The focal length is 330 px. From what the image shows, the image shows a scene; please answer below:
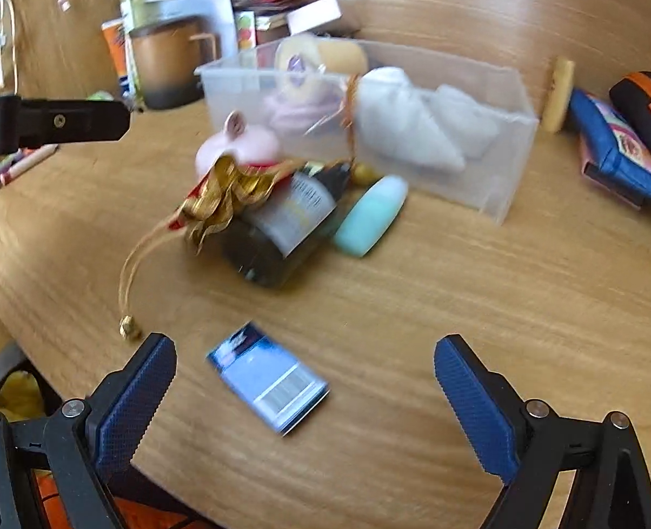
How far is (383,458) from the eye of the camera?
0.112 metres

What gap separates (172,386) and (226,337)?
0.112ft

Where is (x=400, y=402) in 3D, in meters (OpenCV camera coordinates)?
(0.031, 0.057, 0.128)

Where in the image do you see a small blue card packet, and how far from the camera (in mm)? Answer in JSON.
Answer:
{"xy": [268, 384], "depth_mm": 127}

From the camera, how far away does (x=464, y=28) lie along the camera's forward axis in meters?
0.326

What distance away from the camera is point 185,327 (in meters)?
0.151

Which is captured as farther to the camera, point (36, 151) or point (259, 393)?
point (36, 151)

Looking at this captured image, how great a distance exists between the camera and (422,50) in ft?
0.904

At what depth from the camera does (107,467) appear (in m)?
0.052

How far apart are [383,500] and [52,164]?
1.417 ft

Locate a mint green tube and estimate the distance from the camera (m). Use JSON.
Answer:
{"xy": [371, 216], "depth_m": 0.190}

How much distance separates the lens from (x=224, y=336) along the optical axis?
0.149m

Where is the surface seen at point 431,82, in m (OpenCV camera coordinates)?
(0.113, -0.185, 0.296)

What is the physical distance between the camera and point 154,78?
0.319 m

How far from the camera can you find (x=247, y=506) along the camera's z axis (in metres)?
0.097

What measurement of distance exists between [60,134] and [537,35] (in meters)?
0.489

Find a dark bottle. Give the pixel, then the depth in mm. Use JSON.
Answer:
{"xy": [287, 227], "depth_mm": 147}

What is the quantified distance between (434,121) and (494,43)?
287mm

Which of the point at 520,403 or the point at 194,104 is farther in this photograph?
the point at 194,104

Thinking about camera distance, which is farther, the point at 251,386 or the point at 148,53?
the point at 148,53
